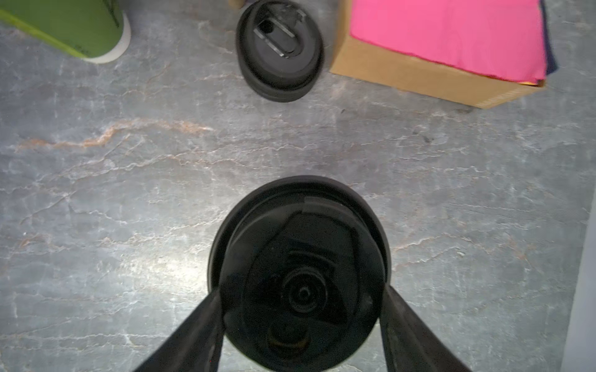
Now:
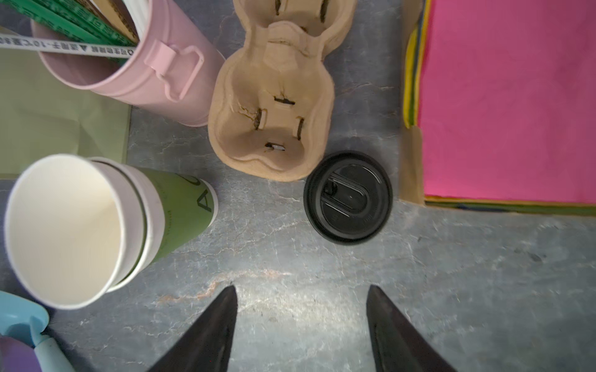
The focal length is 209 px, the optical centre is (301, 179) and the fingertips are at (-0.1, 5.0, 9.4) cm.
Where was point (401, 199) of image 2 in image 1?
[332, 69]
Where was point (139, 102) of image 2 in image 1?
out of view
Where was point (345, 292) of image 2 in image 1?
[268, 154]
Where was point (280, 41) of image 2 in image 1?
out of view
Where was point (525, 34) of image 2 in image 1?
out of view
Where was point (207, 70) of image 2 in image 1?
out of view
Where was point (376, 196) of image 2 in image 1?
[310, 43]
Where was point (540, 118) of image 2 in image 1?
out of view
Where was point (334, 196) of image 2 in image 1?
[269, 34]
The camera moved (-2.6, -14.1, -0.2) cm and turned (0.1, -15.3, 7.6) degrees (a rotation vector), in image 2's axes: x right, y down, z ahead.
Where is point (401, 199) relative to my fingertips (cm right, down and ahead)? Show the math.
Same point in image 1: (332, 69)
Lens distortion: small
Without the rotation = (332, 69) rotated by (-0.1, 15.3, -7.6) degrees = (376, 55)
Parallax in y = 55 - 199 = -144 px
Pixels from centre = 55 - 179 = -124 px
Depth = (focal length · move down - pixels from centre · move ahead) / parallax = (209 · (-14.1) - (-124) · (-0.2)) / (-144) = (-2946.9 - 24.8) / (-144) = -2971.7 / (-144) = 20.6 cm
Right of the camera = (x - centre x) · depth / focal length = (401 - 301) · 20.6 / 209 = 9.9 cm
Down from the camera = (y - centre y) · depth / focal length = (199 - 179) · 20.6 / 209 = 2.0 cm
Offset = (right, down, depth) - fingertips = (9.9, 2.0, 20.6) - (-0.1, 5.0, 9.4) = (10.0, -3.0, 11.2) cm
Between the fingers? no
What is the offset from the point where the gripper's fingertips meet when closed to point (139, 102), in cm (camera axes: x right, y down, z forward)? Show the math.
Same point in image 1: out of view, so can't triangulate
Depth by eye ≈ 17.2 cm
Right of the camera ≈ -13.4 cm
Down from the camera ≈ -6.0 cm
Offset = (right, down, depth) - fingertips = (-13.4, -6.0, 17.2) - (-0.1, 5.0, 9.4) = (-13.3, -11.0, 7.8) cm
Between the fingers? no
